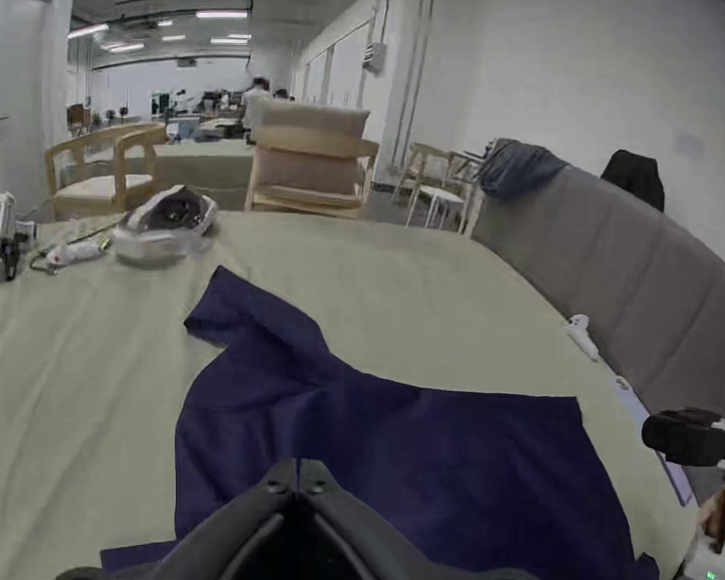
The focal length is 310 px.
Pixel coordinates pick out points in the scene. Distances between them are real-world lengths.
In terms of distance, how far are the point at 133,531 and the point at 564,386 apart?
66.3 centimetres

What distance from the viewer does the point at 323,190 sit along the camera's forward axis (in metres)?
1.317

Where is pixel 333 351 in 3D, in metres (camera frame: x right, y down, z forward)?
(-0.039, 0.084, 0.420)

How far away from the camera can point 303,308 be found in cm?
49.2

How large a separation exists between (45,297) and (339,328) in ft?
1.735

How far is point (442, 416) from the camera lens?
1.168 ft

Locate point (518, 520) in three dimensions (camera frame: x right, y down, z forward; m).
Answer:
(0.173, 0.221, 0.237)

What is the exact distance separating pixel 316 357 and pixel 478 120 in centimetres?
332.4

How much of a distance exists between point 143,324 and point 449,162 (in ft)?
8.488

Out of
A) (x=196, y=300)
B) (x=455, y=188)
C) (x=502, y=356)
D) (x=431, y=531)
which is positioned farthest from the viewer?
(x=455, y=188)

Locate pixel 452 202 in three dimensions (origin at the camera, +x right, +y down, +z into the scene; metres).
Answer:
(0.594, -0.571, 1.963)

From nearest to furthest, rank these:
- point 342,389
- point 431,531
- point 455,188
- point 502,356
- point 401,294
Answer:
point 431,531 < point 342,389 < point 502,356 < point 401,294 < point 455,188

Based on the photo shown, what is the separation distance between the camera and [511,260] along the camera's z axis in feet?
3.151

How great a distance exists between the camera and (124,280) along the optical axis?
0.445m

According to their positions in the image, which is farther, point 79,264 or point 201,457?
point 79,264

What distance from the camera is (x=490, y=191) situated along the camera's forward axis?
0.939 metres

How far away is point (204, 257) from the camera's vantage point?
22.44 inches

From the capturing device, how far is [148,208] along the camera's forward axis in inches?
19.82

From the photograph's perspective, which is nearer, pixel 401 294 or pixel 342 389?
pixel 342 389

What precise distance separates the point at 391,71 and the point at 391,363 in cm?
376.4

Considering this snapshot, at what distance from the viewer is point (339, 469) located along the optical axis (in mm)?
247

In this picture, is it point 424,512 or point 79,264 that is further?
point 79,264

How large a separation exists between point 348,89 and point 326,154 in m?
4.170
